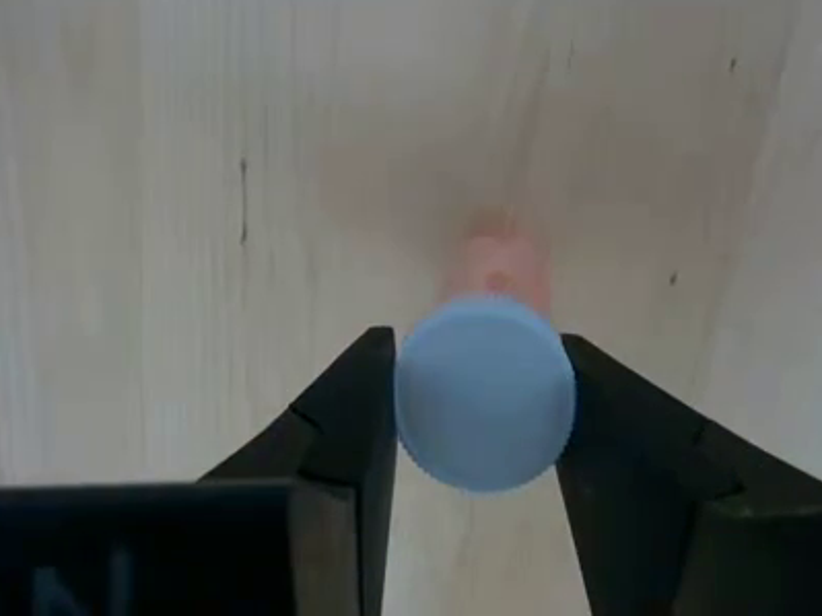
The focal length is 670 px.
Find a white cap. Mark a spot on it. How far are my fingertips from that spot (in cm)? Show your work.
Where the fingertips would meet: pixel (486, 367), depth ≈ 11.0 cm
White cap: pixel (478, 388), depth ≈ 9.0 cm
Forward = object depth − fingertip depth = 9.0 − 11.0 = -2.0 cm
Right of the fingertips ≈ -0.3 cm
Down from the fingertips ≈ -0.1 cm
Distance = √(forward² + right² + down²) = √((-2.0)² + (-0.3)² + (-0.1)²) = 2.0 cm
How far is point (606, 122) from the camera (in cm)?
14.2
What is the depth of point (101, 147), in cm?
16.4
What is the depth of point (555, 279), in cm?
15.4
